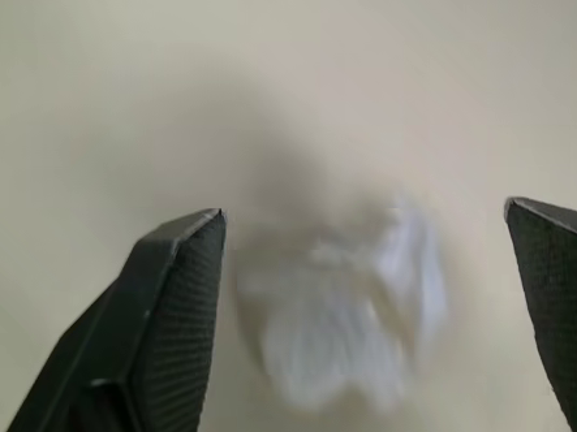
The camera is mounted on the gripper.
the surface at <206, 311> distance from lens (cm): 8.7
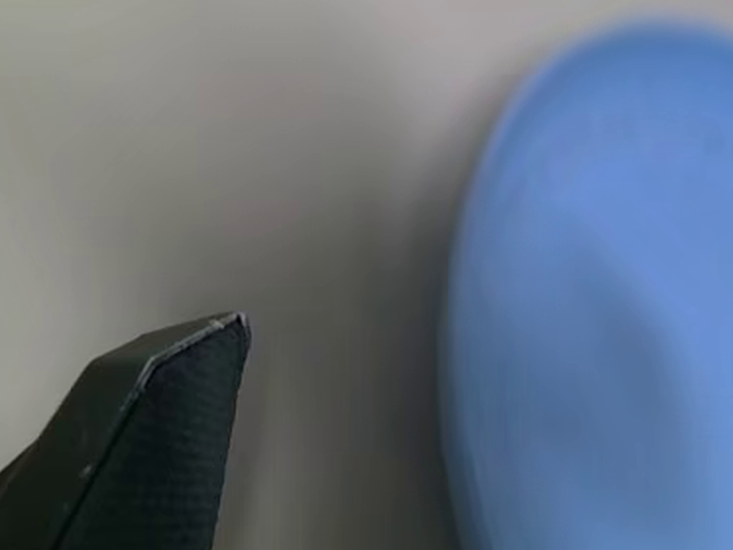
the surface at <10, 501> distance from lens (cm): 6.4
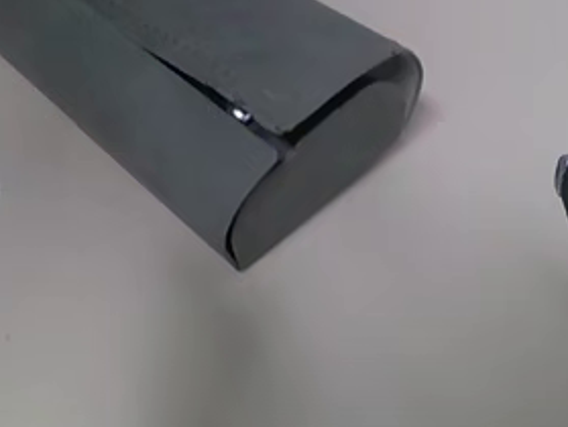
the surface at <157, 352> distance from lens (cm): 17.4
